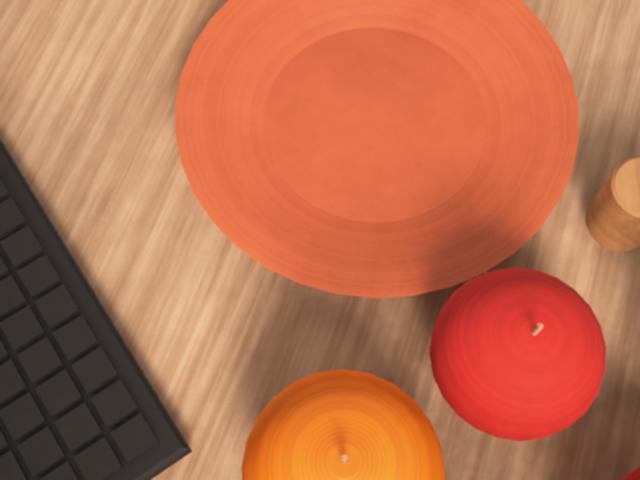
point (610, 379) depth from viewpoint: 15in.
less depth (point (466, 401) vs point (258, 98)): Point (466, 401).
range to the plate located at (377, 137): 17in.
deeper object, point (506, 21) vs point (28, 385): Point (506, 21).
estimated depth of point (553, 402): 13in.
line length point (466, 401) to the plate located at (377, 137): 6in.
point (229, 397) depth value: 15in.
